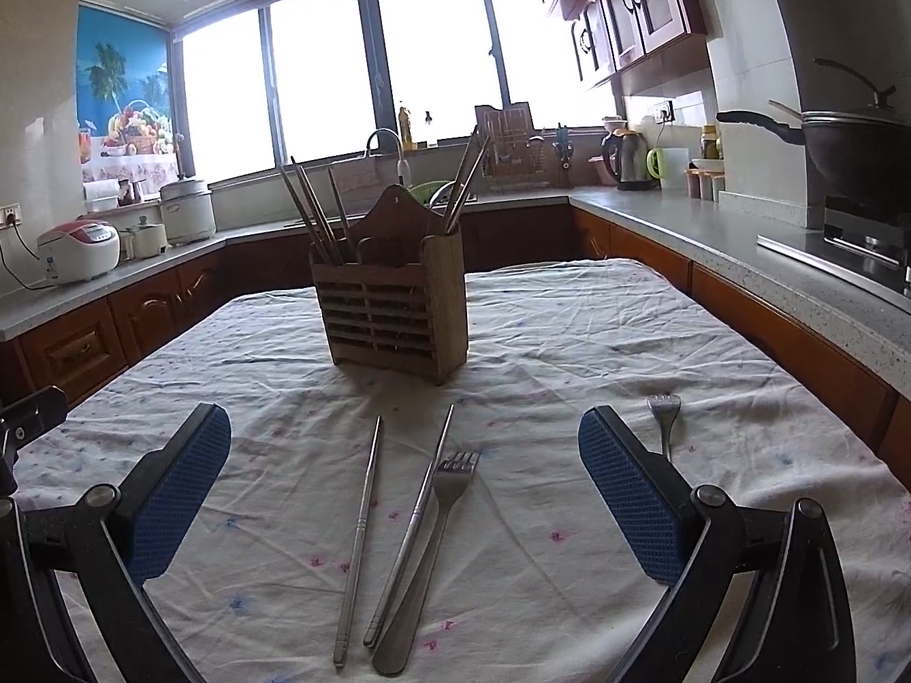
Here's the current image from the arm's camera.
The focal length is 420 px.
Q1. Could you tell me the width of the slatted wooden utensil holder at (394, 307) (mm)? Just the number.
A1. 156

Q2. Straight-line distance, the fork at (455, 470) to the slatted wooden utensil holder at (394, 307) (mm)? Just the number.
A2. 181

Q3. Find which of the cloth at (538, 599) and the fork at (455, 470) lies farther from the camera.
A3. fork

